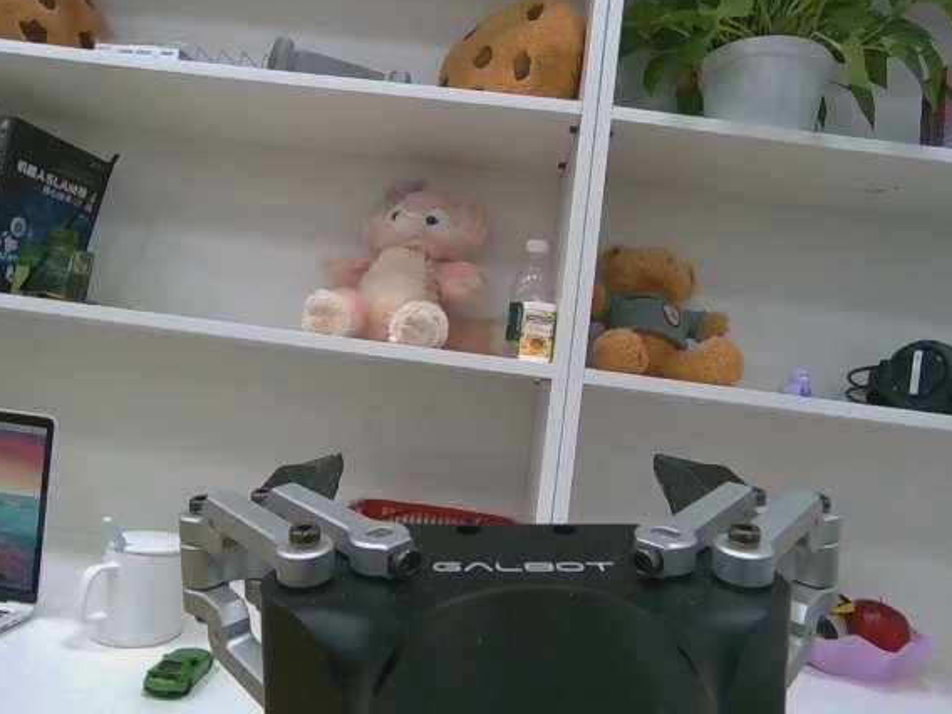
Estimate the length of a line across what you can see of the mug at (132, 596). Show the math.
Physical size ≈ 11.6 cm
Edges: (132, 530), (132, 647)
Apparent size = 647 − 530 = 117 px
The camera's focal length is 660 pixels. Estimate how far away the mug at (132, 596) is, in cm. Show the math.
Distance = focal length × physical size ÷ apparent size = 660 × 11.6 ÷ 117 = 65.4 cm
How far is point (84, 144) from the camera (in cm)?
111.7
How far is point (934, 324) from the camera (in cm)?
104.9
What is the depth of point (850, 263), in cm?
106.2
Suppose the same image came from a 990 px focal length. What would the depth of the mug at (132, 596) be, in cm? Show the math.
Distance = focal length × physical size ÷ apparent size = 990 × 11.6 ÷ 117 = 98.2 cm
